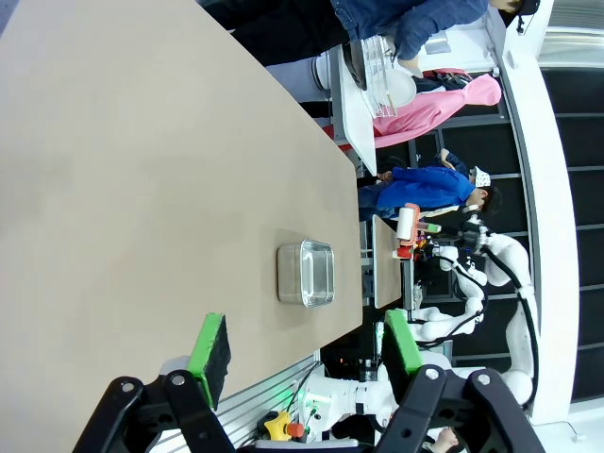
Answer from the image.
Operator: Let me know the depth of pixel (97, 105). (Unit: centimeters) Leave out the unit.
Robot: 29.2
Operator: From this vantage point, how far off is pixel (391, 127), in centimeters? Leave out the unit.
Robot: 217.2
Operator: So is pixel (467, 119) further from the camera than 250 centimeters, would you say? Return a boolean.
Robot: True
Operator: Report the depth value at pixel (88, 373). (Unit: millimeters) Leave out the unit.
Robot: 259
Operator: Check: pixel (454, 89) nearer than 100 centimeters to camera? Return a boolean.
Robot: False
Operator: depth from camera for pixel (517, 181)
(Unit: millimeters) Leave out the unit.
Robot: 4190
